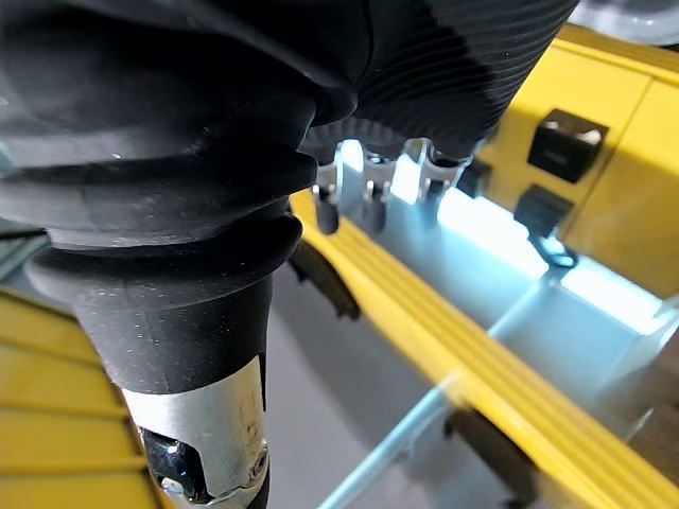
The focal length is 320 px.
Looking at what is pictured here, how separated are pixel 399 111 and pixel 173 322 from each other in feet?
0.30

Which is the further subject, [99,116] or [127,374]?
[127,374]

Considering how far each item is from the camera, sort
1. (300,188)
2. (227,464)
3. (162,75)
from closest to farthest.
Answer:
(162,75)
(300,188)
(227,464)

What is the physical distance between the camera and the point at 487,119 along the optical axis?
11.3 cm

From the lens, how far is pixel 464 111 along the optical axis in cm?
10.7

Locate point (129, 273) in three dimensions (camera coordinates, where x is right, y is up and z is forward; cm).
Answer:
(-3.8, -0.1, 6.1)

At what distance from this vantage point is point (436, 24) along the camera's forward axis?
7.3 cm

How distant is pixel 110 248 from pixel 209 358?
1.48 inches

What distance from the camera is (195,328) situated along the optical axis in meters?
0.08

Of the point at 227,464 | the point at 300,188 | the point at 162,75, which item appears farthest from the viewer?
the point at 227,464

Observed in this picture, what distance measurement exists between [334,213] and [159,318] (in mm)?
144

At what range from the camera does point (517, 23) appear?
76mm

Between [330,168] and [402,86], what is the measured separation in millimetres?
73

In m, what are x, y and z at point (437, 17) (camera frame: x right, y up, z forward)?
(0.024, 0.056, 0.071)

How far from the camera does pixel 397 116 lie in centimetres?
10.5

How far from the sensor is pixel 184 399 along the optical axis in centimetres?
8.9

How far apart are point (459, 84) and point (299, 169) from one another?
0.06m

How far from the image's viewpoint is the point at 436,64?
0.280ft

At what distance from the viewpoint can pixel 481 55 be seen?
8.5 centimetres

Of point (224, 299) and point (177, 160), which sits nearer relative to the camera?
point (177, 160)

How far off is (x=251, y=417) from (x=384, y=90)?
111 millimetres

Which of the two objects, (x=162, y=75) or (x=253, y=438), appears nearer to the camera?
(x=162, y=75)

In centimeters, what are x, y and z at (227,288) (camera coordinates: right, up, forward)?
(-2.1, -0.4, 6.6)
